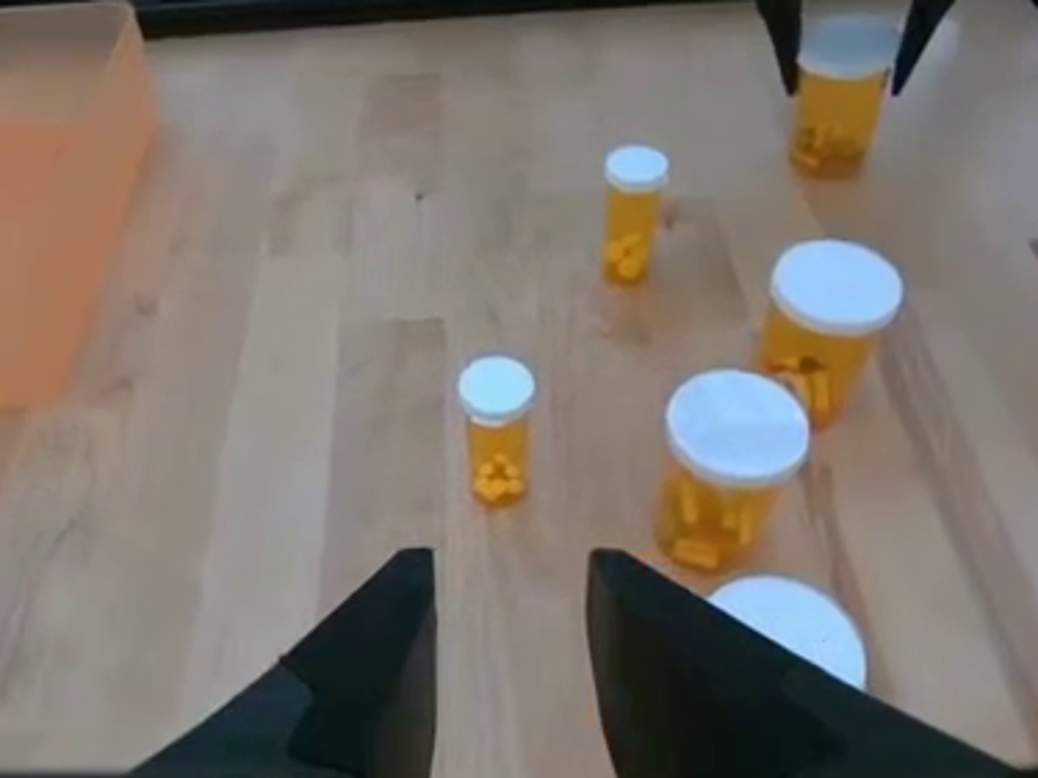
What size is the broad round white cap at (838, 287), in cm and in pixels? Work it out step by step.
Real size ≈ 4.5 cm
Opposite edges: (773, 287), (900, 287)
Size in the image = 900 - 773 = 127 px
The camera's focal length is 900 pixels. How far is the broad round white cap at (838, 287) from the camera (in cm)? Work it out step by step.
Distance = focal length · real size / size in the image = 900 · 4.5 / 127 = 31.9 cm
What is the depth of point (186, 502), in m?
0.366
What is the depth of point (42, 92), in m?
0.533
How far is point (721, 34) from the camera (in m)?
0.558
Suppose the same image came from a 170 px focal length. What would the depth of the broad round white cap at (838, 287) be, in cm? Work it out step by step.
Distance = focal length · real size / size in the image = 170 · 4.5 / 127 = 6.0 cm
